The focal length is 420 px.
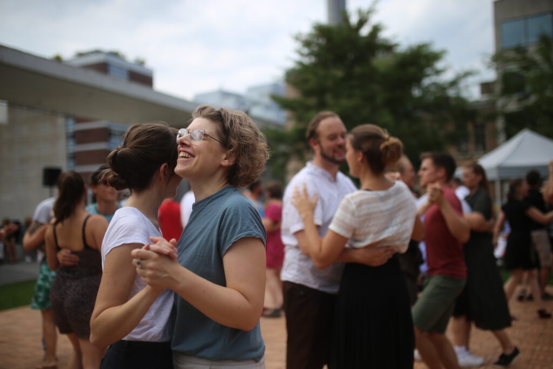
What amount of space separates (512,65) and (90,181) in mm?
26077

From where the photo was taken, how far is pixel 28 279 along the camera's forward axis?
1003cm

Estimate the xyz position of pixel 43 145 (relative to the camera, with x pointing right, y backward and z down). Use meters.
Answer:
(-6.70, -12.04, -1.13)

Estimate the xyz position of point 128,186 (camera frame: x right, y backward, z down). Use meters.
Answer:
(-0.63, -1.80, 0.01)

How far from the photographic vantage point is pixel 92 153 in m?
44.5

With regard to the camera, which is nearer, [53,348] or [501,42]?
[53,348]

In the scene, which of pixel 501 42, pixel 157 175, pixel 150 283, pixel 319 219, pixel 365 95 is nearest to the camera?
pixel 150 283

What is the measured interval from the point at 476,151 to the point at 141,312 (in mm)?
34870

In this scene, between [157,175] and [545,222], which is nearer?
[157,175]

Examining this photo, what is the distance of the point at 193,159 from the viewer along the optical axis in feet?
5.33

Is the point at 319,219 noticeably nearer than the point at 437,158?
Yes

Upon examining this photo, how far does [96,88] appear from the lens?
477 inches

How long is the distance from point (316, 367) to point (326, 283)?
539 mm

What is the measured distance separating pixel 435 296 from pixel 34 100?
12.1 meters

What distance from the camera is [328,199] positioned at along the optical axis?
3.03 metres

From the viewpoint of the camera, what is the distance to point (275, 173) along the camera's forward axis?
24.3 meters

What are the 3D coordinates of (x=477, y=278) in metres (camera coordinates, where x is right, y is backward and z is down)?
(2.06, -4.30, 0.96)

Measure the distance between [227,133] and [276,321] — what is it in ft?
17.9

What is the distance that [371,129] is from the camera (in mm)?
2756

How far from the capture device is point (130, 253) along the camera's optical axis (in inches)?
58.4

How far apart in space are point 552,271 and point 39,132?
13661 millimetres

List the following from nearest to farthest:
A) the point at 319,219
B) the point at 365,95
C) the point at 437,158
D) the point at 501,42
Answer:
the point at 319,219
the point at 437,158
the point at 365,95
the point at 501,42

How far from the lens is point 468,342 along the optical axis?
457cm
